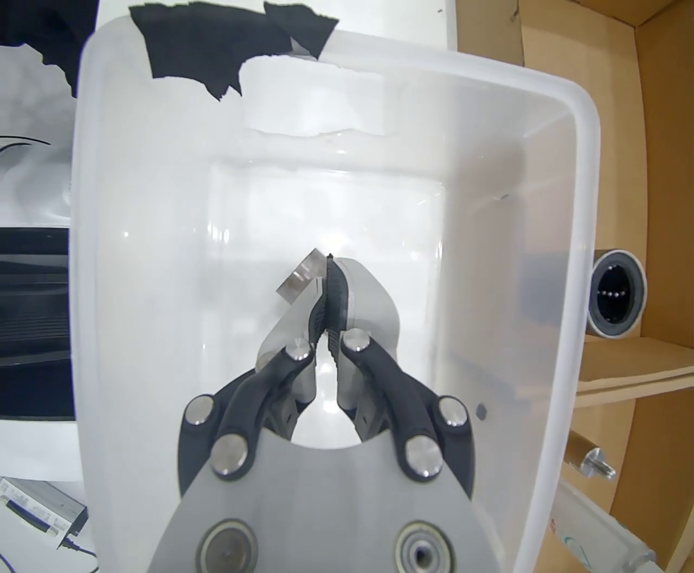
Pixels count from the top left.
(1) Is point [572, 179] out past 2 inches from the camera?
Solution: yes
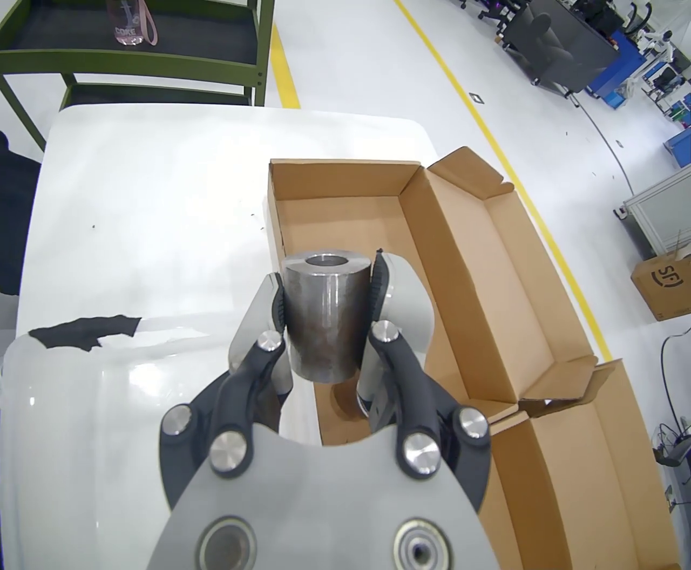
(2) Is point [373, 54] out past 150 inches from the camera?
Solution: no
